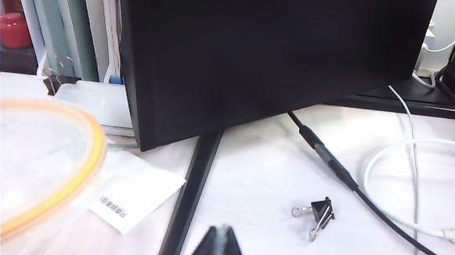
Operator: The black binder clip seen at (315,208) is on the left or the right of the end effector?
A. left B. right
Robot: B. right
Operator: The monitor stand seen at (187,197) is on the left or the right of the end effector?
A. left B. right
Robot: A. left
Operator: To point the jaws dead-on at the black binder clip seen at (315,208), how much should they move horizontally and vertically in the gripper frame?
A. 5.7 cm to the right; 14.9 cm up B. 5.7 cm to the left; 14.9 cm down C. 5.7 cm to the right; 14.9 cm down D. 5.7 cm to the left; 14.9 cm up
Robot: C. 5.7 cm to the right; 14.9 cm down
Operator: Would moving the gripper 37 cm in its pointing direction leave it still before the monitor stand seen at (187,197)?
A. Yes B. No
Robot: B. No
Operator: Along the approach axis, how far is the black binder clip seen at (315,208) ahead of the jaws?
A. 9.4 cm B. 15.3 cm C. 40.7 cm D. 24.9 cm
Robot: B. 15.3 cm
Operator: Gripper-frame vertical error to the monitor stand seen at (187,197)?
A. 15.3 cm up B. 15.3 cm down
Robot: B. 15.3 cm down
